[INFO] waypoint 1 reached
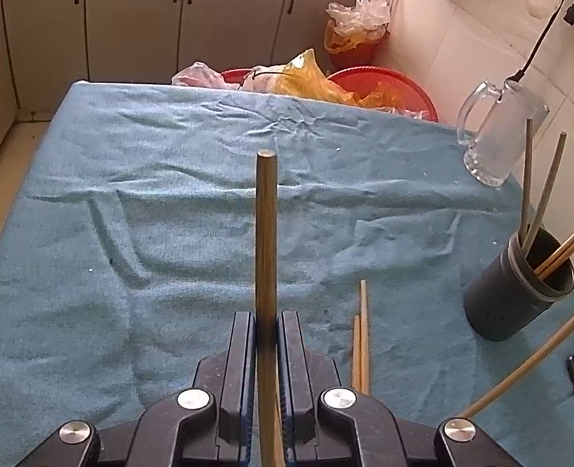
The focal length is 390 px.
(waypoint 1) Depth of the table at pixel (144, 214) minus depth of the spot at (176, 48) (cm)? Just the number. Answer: -94.4
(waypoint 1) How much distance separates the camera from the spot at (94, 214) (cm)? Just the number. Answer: 33.1
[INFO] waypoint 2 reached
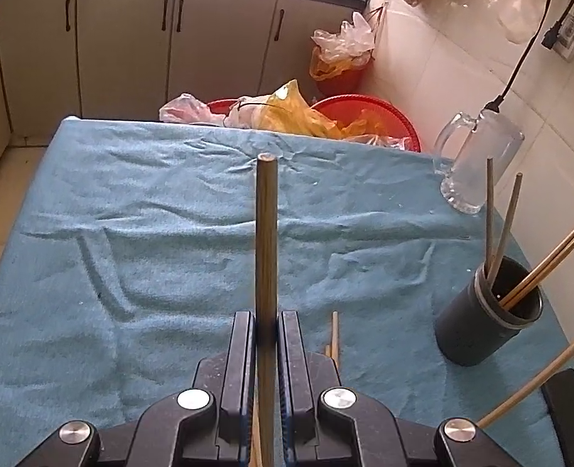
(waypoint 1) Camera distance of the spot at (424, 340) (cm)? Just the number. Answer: 33.4
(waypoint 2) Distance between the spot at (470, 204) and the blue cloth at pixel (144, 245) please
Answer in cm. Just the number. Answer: 48.2
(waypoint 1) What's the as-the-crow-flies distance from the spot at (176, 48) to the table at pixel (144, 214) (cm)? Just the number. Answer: 119.4
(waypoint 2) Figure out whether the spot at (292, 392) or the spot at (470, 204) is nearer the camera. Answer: spot at (292, 392)
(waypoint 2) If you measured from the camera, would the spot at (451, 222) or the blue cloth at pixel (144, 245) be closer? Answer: blue cloth at pixel (144, 245)
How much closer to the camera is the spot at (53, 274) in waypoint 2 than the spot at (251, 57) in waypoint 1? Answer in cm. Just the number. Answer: 105.7
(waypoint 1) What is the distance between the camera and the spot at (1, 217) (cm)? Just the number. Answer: 106.3
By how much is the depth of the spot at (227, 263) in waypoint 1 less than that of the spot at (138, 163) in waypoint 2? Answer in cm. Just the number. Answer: 12.3
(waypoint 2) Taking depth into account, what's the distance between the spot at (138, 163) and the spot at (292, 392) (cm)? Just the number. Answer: 44.1
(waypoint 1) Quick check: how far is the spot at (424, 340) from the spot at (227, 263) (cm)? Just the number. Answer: 19.6
